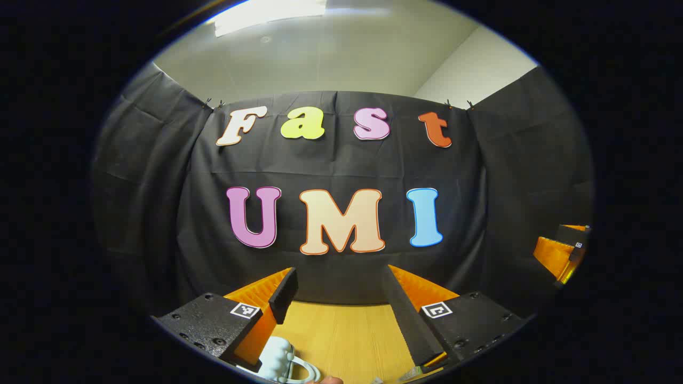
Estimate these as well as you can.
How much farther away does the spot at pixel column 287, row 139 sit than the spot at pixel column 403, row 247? From the viewpoint, the spot at pixel column 287, row 139 is farther than the spot at pixel column 403, row 247 by approximately 119 mm.
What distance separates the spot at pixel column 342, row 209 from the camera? The z-distance from the camera to the spot at pixel column 342, row 209 is 697 mm.
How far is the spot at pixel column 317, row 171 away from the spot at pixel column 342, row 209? Measured point to point, the spot at pixel column 317, row 171 and the spot at pixel column 342, row 209 are 215 mm apart.
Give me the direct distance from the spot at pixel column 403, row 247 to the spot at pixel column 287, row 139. The straight-line distance between the spot at pixel column 403, row 247 and the spot at pixel column 287, row 139 is 793 mm.
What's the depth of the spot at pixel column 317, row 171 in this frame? The distance between the lens and the spot at pixel column 317, row 171 is 732 mm.
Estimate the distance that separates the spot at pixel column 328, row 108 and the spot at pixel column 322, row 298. The vector from the spot at pixel column 328, row 108 to the spot at pixel column 322, row 298 has a length of 1125 mm.
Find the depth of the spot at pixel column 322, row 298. The distance from the camera to the spot at pixel column 322, row 298 is 647 mm.
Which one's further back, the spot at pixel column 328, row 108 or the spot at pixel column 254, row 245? Of the spot at pixel column 328, row 108 and the spot at pixel column 254, row 245, the more remote from the camera is the spot at pixel column 328, row 108.
